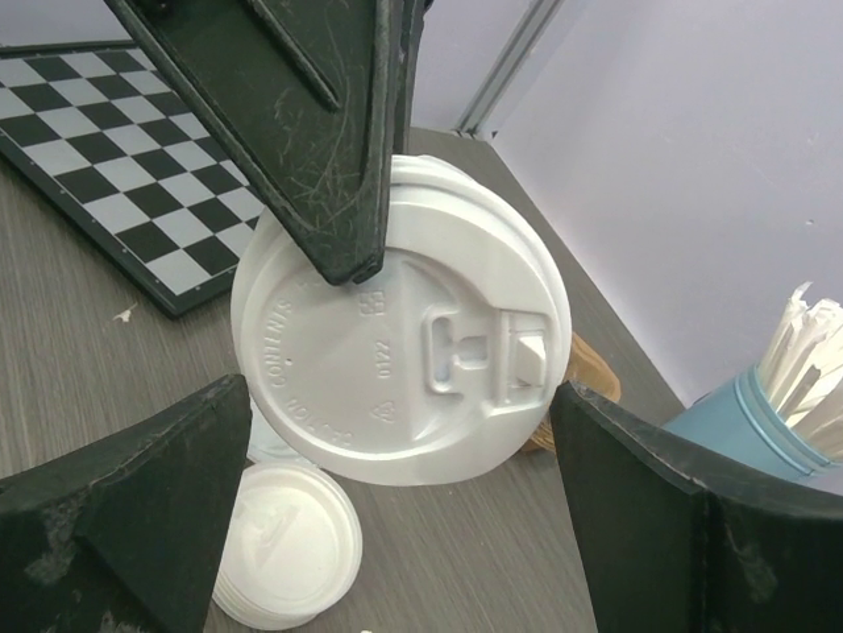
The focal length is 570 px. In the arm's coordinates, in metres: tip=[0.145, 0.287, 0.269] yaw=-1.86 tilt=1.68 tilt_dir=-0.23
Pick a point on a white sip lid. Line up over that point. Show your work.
White sip lid: at (403, 365)
Spot straight below the gripper: (399, 392)
Gap right in the picture ≈ -0.005 m
Gap up in the picture ≈ -0.005 m, ignoring height (the point only appears above the landing spot because of the viewpoint)
Picture right, in the arm's axes = (cos(yaw), sin(yaw)) = (cos(-1.86), sin(-1.86)) = (-0.285, -0.958)
Picture up, in the arm's axes = (-sin(yaw), cos(yaw)) = (0.958, -0.285)
Move = gap right * picture right + gap up * picture up = -0.005 * (-0.285, -0.958) + (-0.005) * (0.958, -0.285) = (-0.003, 0.006) m
Target = tip + move = (0.145, 0.287) + (-0.003, 0.006) = (0.142, 0.293) m
Distance to move = sqrt((-0.003)^2 + 0.006^2) = 0.007 m
Already lined up (within 0.02 m)? 0.007 < 0.02, so yes
